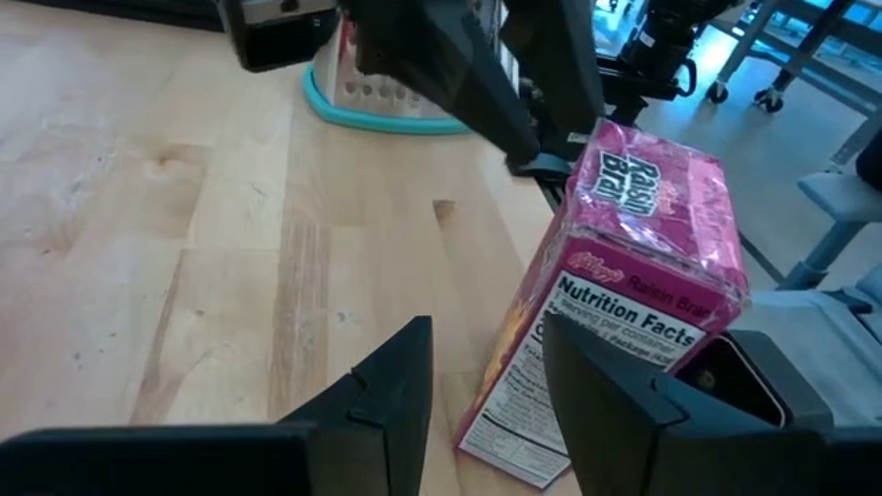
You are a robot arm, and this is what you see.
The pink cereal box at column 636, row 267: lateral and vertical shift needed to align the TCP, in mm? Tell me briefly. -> Roughly 33 millimetres right and 18 millimetres up.
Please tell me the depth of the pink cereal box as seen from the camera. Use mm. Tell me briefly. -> Roughly 100 millimetres.
